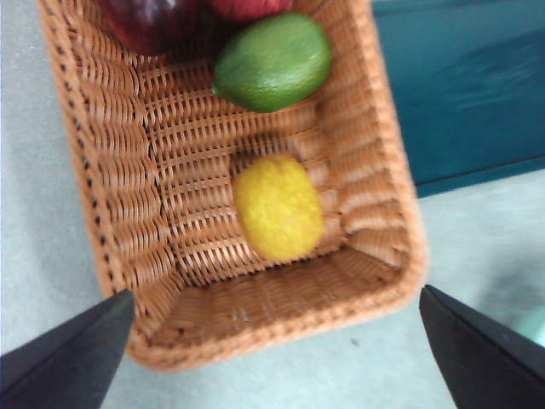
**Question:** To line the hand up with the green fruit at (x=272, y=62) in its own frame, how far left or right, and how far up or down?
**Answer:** left 0.005 m and up 0.070 m

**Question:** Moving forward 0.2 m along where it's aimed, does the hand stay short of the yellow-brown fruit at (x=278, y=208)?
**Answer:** no

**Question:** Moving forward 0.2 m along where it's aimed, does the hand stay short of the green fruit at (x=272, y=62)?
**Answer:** no

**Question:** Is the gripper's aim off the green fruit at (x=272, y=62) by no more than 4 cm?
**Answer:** no

